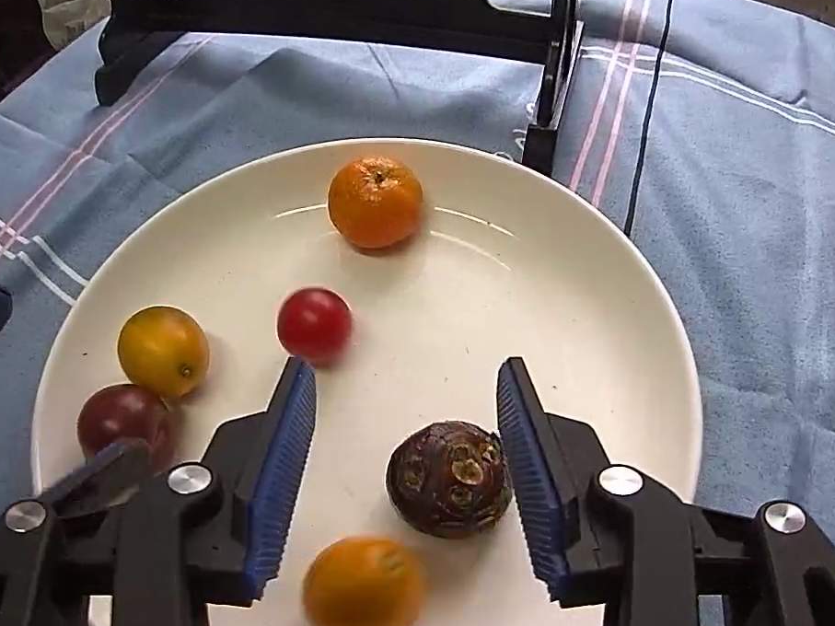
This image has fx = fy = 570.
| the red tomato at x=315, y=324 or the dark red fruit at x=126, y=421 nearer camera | The dark red fruit |
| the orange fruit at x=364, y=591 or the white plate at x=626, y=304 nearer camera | The orange fruit |
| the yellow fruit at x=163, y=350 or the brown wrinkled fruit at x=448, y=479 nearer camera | The brown wrinkled fruit |
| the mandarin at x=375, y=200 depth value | 24.8 cm |
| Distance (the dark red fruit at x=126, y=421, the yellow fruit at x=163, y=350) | 3.3 cm |
